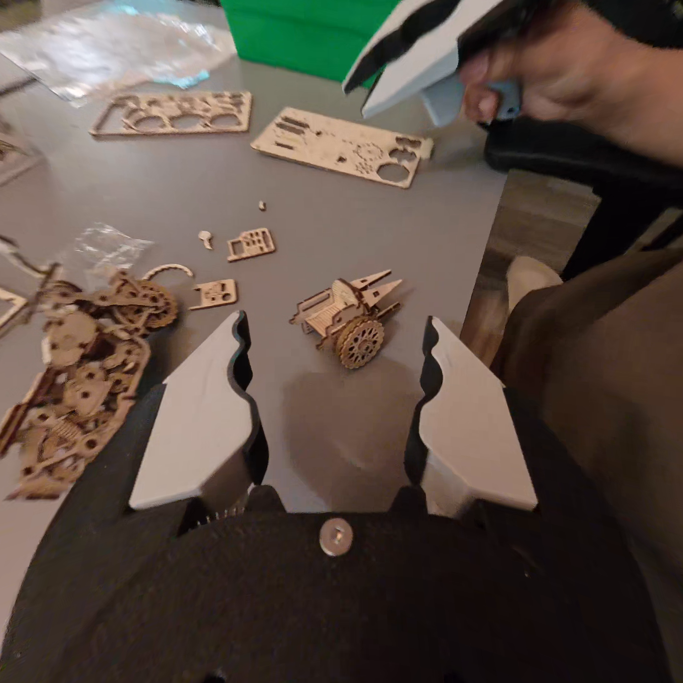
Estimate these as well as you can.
deeper of the spot at <38, 661> and the green bin @ <295, 37>:
The green bin @ <295, 37>
depth at the sidecar @ <354, 332>:
16.0 centimetres
depth at the spot at <308, 539>:
5.0 centimetres
